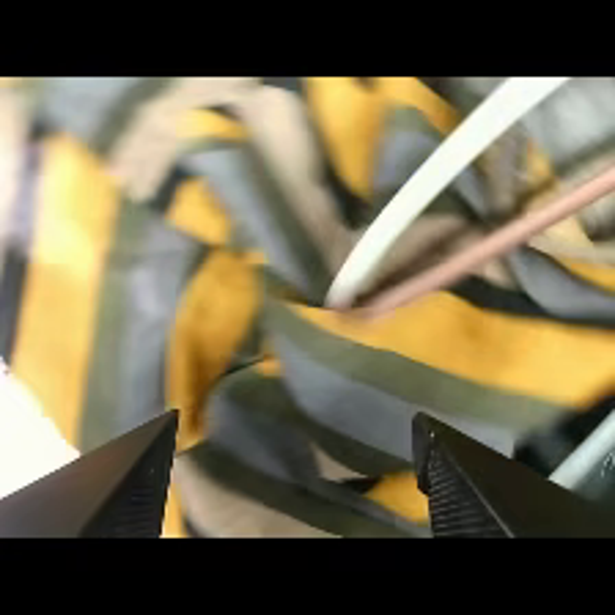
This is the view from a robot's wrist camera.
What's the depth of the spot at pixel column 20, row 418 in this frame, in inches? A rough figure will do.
About 12 inches
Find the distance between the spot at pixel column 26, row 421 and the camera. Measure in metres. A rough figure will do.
About 0.30 metres
